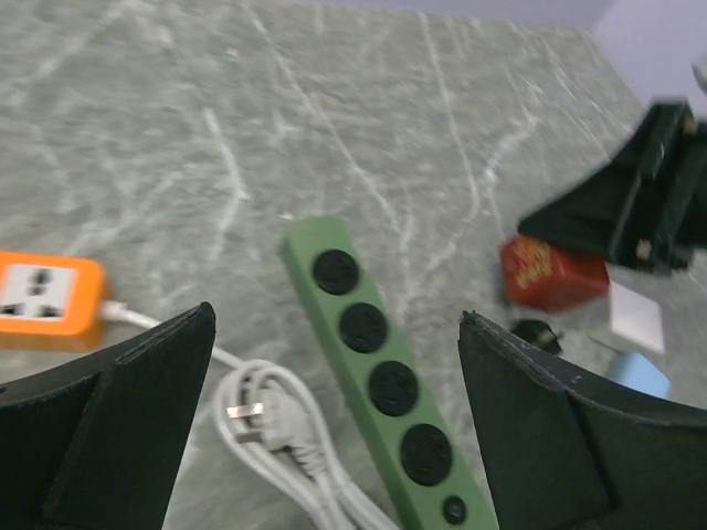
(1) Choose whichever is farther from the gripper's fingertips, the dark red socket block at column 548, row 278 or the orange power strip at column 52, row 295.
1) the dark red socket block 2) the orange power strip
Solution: 1)
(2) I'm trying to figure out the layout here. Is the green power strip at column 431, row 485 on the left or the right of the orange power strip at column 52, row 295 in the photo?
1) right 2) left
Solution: 1)
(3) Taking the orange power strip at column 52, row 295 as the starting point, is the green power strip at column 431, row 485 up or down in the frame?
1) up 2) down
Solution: 2)
